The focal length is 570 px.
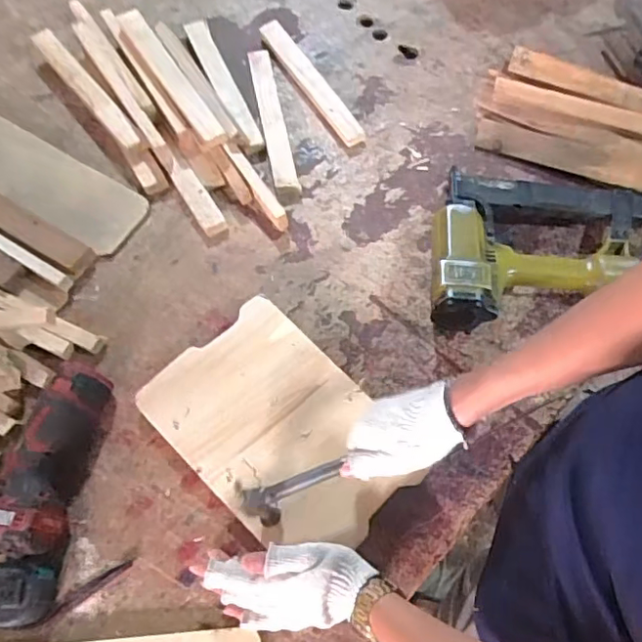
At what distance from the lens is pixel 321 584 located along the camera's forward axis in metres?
0.498

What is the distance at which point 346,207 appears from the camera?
76.2 cm

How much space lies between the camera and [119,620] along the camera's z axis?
563mm

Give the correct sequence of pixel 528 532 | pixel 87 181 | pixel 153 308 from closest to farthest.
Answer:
1. pixel 528 532
2. pixel 153 308
3. pixel 87 181

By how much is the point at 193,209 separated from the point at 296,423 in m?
0.314

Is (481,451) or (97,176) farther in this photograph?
(97,176)

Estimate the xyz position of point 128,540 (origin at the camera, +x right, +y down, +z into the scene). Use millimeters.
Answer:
(-195, 230, 599)

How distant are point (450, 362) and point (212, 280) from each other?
303 millimetres

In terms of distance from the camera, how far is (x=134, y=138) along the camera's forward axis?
0.799 meters

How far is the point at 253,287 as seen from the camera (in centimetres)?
72.2

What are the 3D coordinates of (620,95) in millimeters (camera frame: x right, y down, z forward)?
(391, -289, 734)

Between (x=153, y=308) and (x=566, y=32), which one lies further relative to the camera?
(x=566, y=32)

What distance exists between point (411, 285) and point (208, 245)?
253 millimetres

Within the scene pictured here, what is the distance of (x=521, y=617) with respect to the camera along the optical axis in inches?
15.93

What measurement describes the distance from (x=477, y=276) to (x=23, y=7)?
74.7 centimetres

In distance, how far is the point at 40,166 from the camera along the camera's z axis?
31.98 inches

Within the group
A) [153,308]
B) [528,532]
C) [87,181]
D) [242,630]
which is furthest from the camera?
[87,181]

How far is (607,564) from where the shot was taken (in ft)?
1.016

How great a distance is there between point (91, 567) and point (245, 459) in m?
0.184

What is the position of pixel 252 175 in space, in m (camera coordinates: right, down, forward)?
(-0.077, -0.173, 0.763)

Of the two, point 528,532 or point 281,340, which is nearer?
point 528,532

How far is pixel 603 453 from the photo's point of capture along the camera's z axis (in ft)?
1.145

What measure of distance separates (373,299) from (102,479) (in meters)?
0.360
